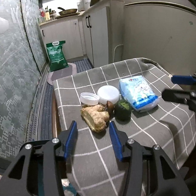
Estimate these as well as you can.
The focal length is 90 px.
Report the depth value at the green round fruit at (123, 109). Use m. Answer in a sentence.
Relative to the camera, the green round fruit at (123, 109) sits at a depth of 0.125 metres.
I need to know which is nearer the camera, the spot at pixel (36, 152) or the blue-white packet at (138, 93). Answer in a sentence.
Comparing the spot at pixel (36, 152) and the blue-white packet at (138, 93), the smaller distance from the camera belongs to the spot at pixel (36, 152).
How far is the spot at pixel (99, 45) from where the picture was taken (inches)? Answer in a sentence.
The distance from the camera to the spot at pixel (99, 45) is 24.9 inches.
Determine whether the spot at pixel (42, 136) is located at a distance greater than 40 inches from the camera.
No
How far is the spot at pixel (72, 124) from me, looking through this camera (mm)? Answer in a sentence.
The spot at pixel (72, 124) lies at roughly 108 millimetres from the camera.
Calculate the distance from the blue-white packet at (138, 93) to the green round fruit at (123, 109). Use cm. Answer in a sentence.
Measured point to point, the blue-white packet at (138, 93) and the green round fruit at (123, 109) are 4.5 centimetres apart.
